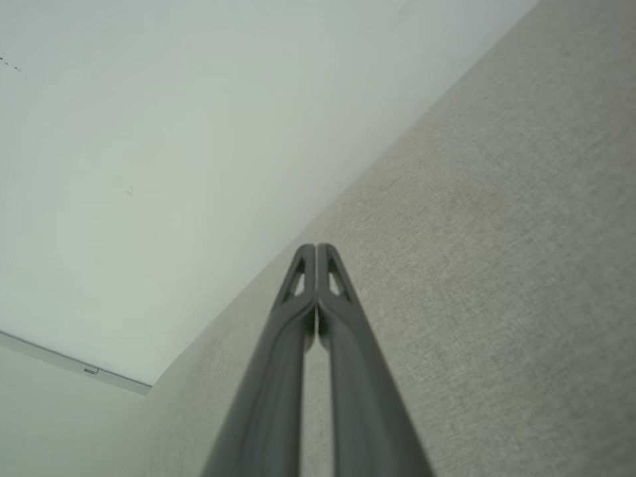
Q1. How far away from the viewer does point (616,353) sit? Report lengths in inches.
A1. About 5.1 in

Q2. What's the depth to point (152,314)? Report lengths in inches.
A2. About 31.2 in

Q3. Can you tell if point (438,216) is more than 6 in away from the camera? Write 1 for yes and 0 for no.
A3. 1

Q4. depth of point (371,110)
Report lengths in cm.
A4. About 54.6 cm

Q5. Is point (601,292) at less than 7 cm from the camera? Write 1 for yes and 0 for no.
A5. 0

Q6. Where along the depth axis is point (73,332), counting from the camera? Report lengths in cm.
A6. About 83.0 cm

